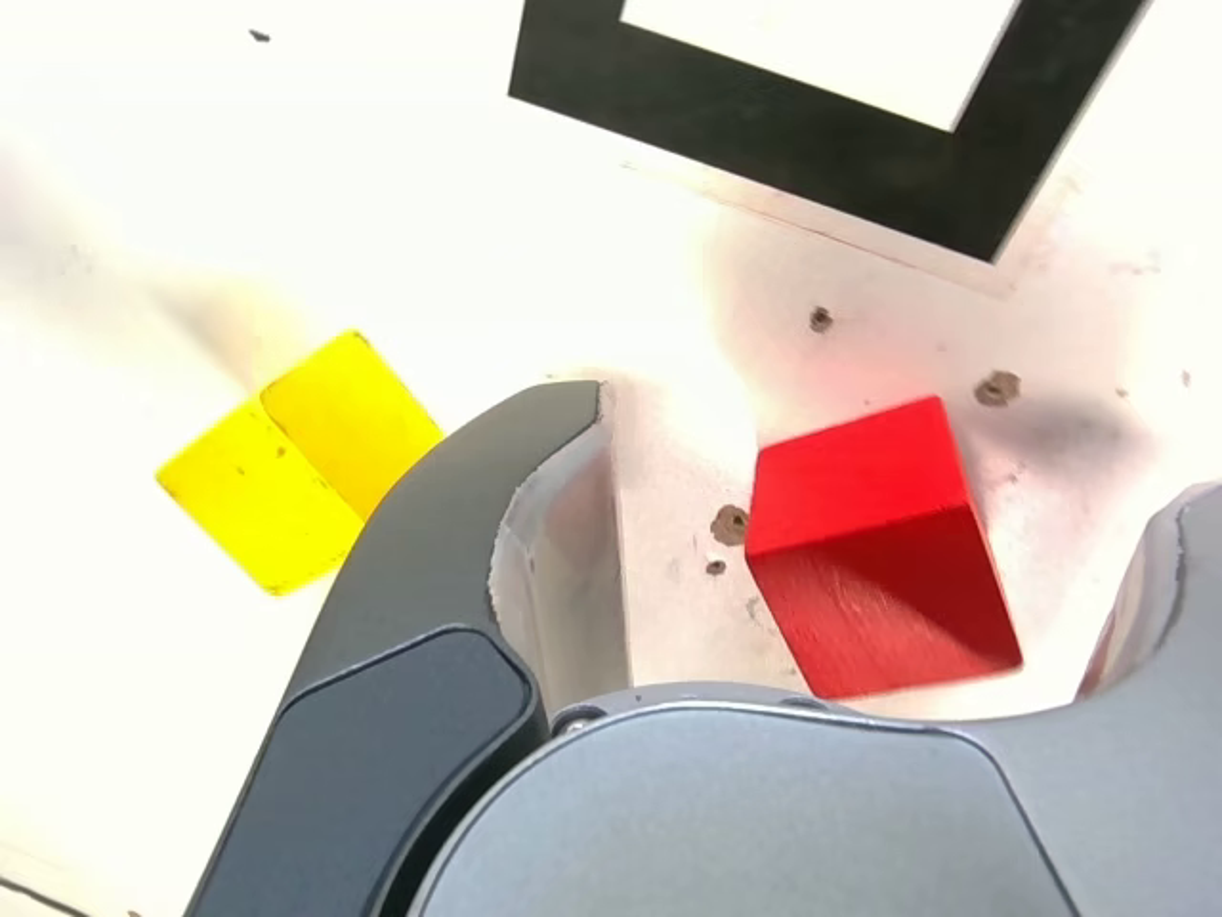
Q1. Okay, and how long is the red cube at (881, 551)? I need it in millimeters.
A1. 54 mm

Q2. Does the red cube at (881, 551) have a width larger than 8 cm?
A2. nope

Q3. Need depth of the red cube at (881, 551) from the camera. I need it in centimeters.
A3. 12.8 cm

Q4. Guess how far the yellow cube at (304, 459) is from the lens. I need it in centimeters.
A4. 15.0 cm

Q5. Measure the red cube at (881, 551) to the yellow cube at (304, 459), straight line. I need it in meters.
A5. 0.112 m

